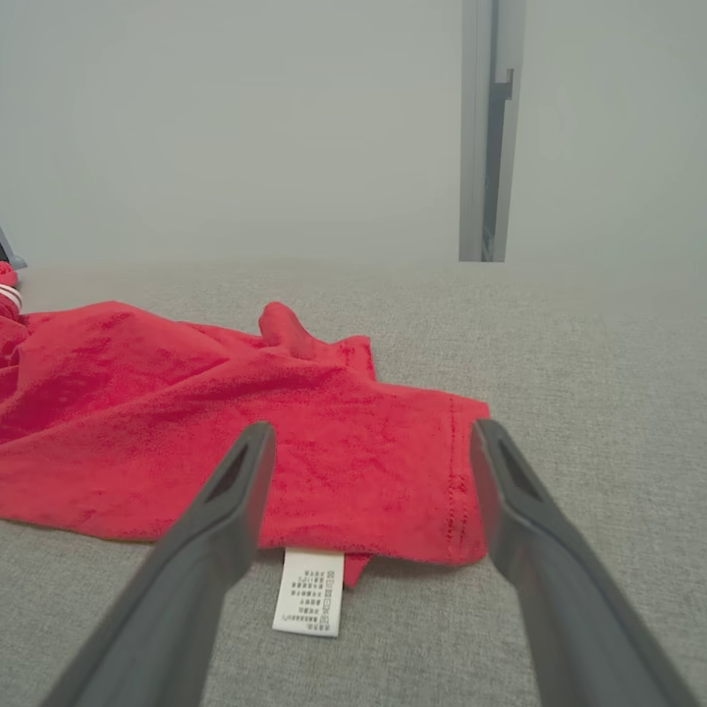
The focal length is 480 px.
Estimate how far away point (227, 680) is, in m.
0.159
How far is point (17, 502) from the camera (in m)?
0.221
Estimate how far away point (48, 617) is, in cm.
18.6
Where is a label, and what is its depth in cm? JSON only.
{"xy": [308, 591], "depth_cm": 17.3}
